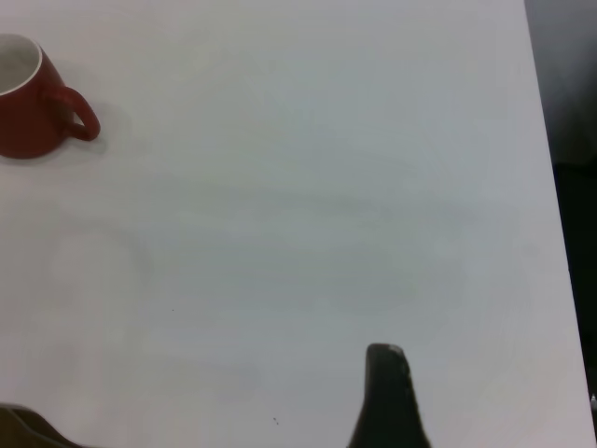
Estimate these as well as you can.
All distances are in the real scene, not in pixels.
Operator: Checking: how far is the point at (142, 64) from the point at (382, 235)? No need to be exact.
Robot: 32 centimetres
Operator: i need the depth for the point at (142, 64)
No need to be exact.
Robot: 61 centimetres
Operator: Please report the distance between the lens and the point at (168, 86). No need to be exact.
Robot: 60 centimetres
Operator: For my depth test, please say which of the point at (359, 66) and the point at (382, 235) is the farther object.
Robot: The point at (359, 66)
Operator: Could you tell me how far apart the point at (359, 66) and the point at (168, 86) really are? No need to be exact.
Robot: 21 centimetres
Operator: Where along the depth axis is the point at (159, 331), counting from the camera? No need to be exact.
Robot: 47 centimetres
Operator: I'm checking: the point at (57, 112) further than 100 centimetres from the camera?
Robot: No
